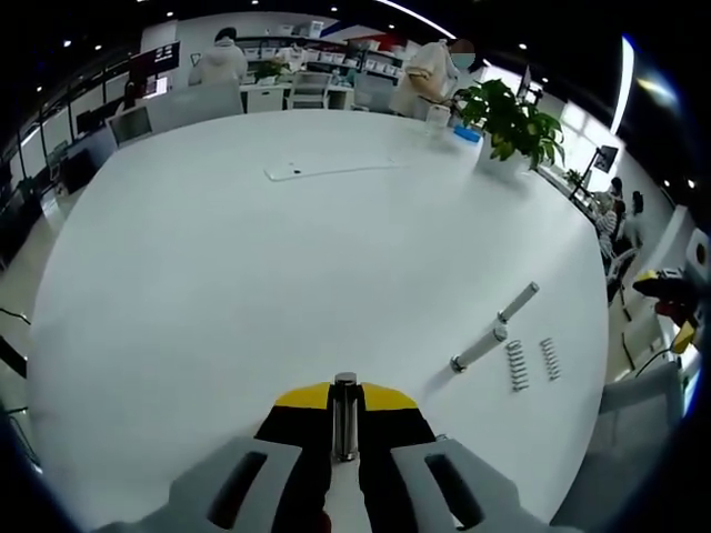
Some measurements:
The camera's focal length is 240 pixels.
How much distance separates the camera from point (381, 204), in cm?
31.6

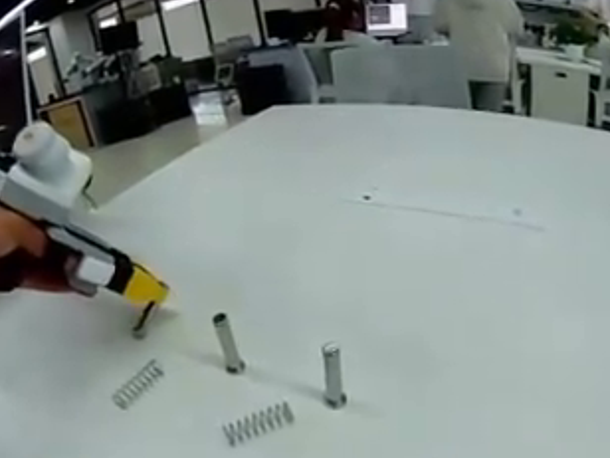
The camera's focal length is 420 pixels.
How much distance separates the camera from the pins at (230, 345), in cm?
32.2

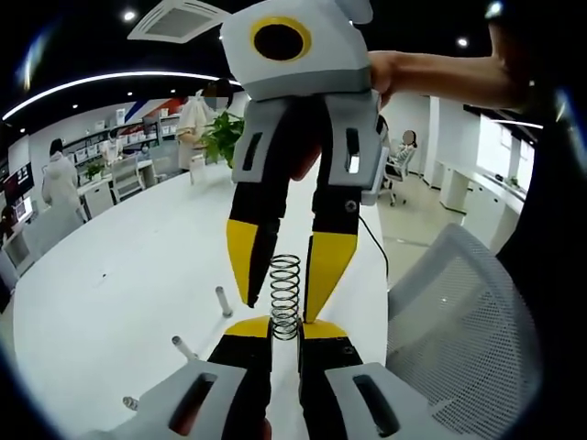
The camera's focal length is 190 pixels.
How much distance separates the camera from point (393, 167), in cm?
236.1

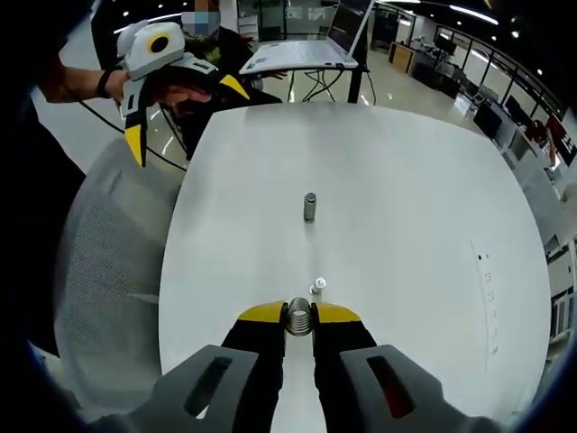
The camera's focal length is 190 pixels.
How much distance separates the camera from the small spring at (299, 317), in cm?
10.3

